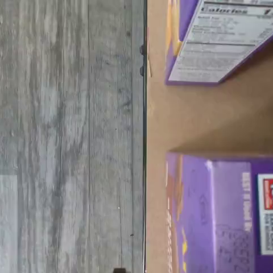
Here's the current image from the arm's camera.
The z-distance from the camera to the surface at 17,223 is 14.8 inches.
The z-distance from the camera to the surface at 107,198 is 14.8 inches.
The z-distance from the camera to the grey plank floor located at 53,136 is 14.9 inches.
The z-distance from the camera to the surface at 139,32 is 15.0 inches.
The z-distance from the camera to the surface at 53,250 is 14.8 inches.
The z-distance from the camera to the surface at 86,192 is 14.8 inches.
